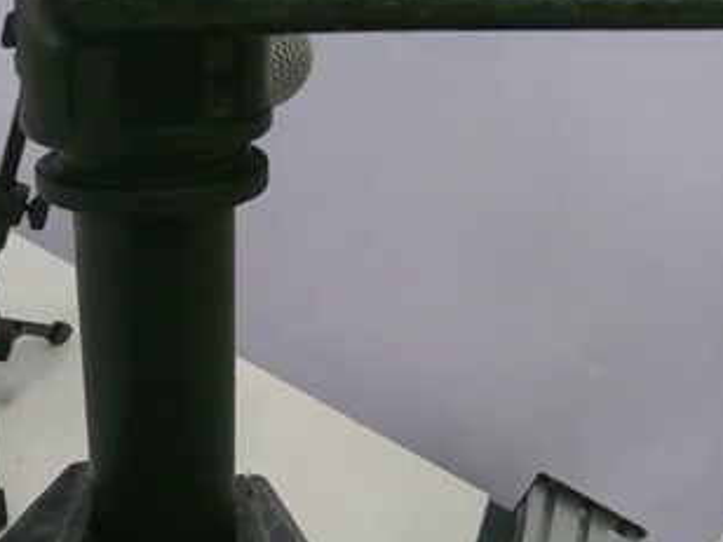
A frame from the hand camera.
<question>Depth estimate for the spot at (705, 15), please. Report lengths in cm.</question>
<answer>10.8</answer>
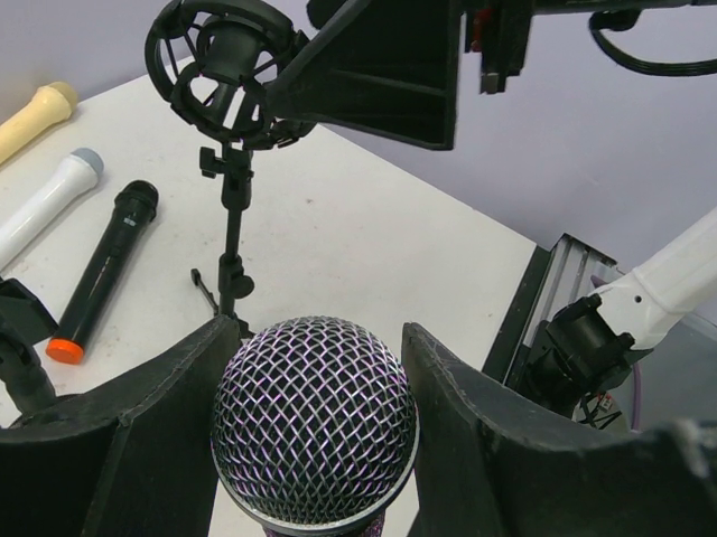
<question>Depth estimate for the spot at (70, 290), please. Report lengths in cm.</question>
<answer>51.4</answer>
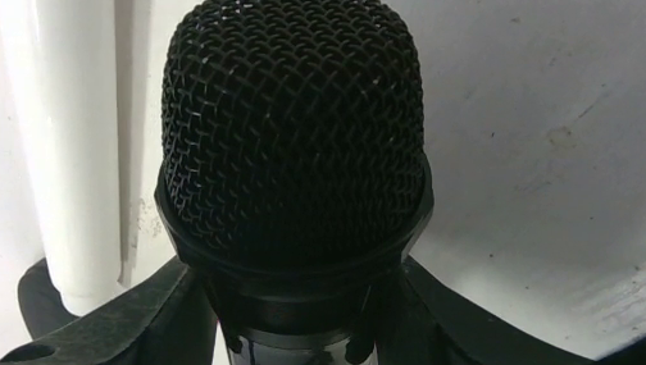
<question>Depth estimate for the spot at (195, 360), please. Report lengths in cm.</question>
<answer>10.0</answer>
